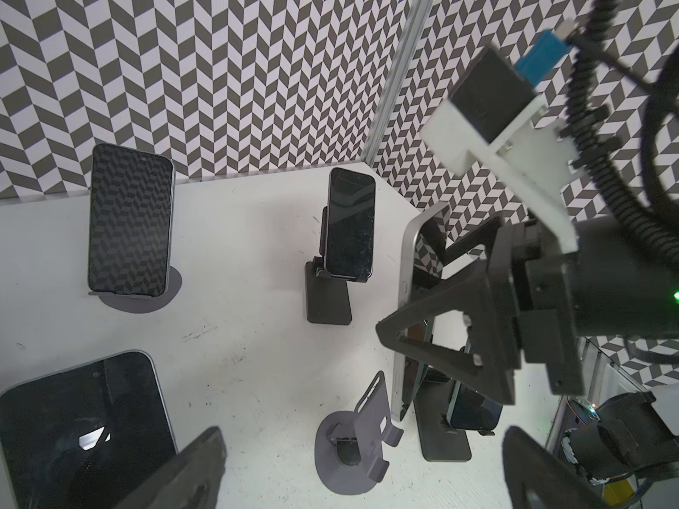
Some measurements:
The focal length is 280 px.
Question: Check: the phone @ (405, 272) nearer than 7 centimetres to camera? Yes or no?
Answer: No

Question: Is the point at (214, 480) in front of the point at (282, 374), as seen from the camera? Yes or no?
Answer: Yes

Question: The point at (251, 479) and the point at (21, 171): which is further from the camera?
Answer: The farther one is the point at (21, 171).

